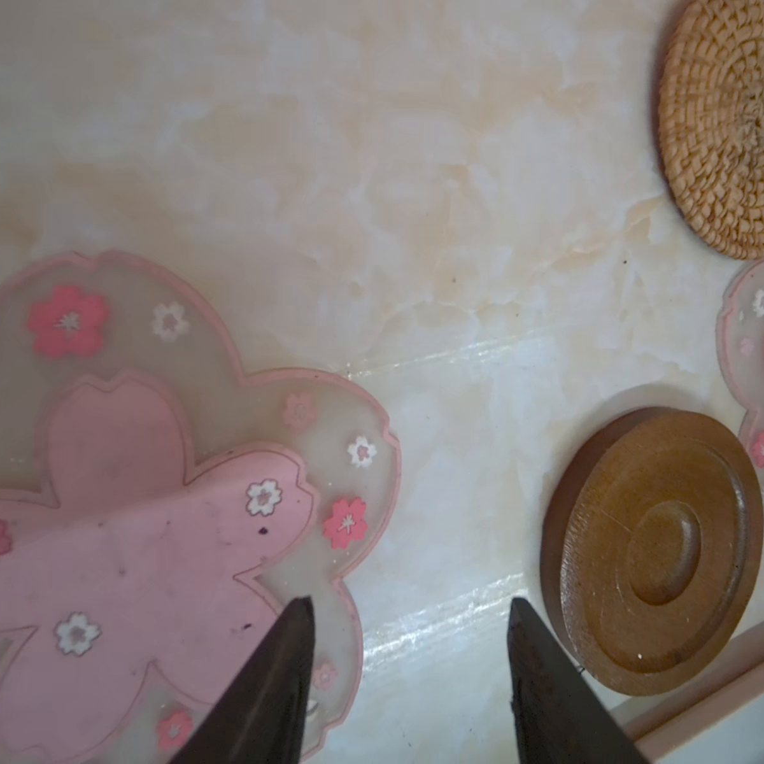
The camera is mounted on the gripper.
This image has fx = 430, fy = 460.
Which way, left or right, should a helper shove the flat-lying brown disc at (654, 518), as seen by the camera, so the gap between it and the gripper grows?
right
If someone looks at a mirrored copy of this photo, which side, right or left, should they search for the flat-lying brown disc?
left
